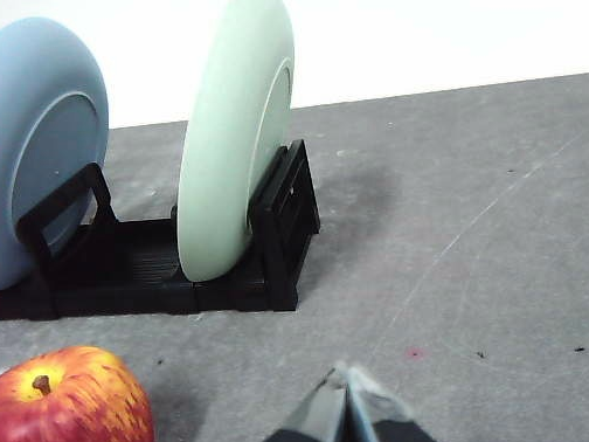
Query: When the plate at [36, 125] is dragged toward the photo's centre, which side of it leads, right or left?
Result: Right
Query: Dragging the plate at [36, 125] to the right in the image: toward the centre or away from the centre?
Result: Toward the centre
